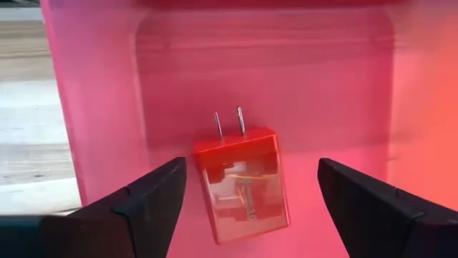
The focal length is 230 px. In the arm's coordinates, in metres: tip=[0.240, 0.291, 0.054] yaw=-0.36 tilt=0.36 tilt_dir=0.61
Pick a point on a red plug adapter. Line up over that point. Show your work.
Red plug adapter: at (242, 182)
Going straight down, the gripper lands at: (243, 165)
Offset right in the image ~ -0.001 m
Offset up in the image ~ -0.009 m
Image right, in the arm's axes = (cos(yaw), sin(yaw)) = (cos(-0.36), sin(-0.36)) = (0.936, -0.352)
Image up, in the arm's axes = (-sin(yaw), cos(yaw)) = (0.352, 0.936)
Move = offset right * image right + offset up * image up = -0.001 * (0.936, -0.352) + (-0.009) * (0.352, 0.936) = (-0.004, -0.008) m
New position = tip + move = (0.240, 0.291) + (-0.004, -0.008) = (0.236, 0.283) m
Length of the move = sqrt((-0.004)**2 + (-0.008)**2) = 0.009 m
Lined up to begin with (within 0.02 m)? 0.009 < 0.02, so yes
